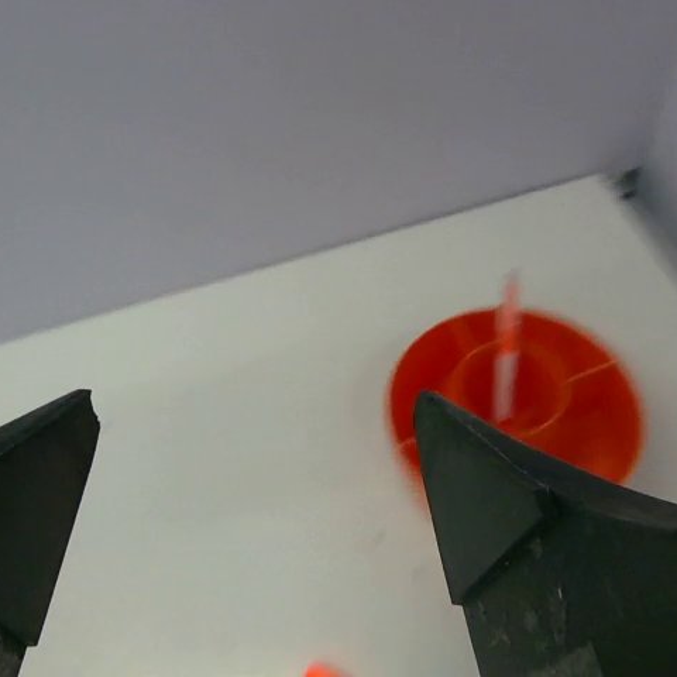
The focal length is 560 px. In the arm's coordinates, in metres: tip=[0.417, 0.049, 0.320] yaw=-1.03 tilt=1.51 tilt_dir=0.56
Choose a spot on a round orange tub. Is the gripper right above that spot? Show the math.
Round orange tub: pixel (577, 412)
Going straight down, the gripper lands at: (397, 610)
Gap right in the picture: about 0.130 m
Gap up in the picture: about 0.090 m
Picture right, in the arm's axes = (cos(yaw), sin(yaw)) = (cos(-1.03), sin(-1.03)) = (0.515, -0.857)
Picture up, in the arm's axes = (-sin(yaw), cos(yaw)) = (0.857, 0.515)
Move = gap right * picture right + gap up * picture up = 0.130 * (0.515, -0.857) + 0.090 * (0.857, 0.515) = (0.144, -0.065) m
New position = tip + move = (0.417, 0.049) + (0.144, -0.065) = (0.561, -0.016) m
Length of the move = sqrt(0.144^2 + (-0.065)^2) = 0.158 m
Lined up (within 0.02 m)? 0.158 >= 0.02, so no
